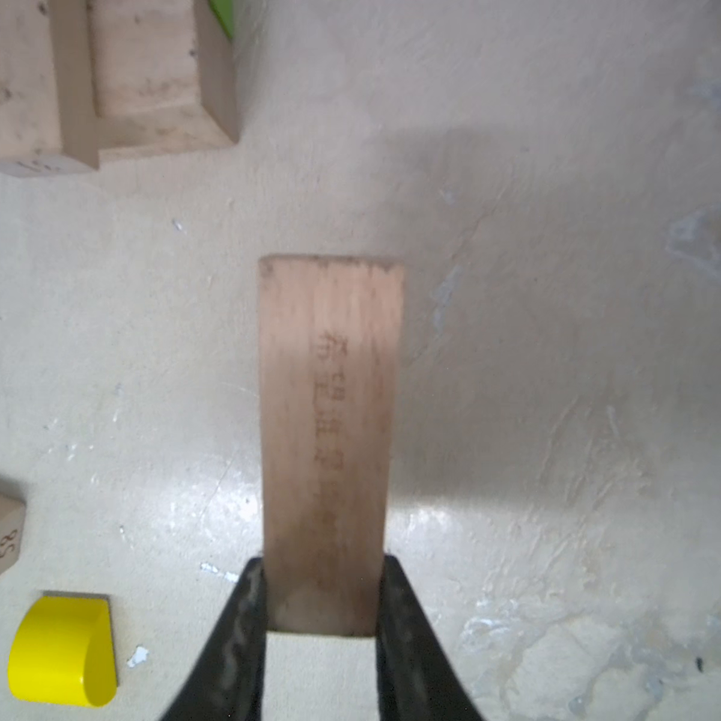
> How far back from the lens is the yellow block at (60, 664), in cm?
Roughly 14.2 cm
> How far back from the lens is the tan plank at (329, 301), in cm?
Roughly 6.8 cm
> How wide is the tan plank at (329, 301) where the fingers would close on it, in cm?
Roughly 2.4 cm
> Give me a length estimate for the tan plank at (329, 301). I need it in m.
Roughly 0.068 m
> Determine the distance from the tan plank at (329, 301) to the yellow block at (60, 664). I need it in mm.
Roughly 162 mm
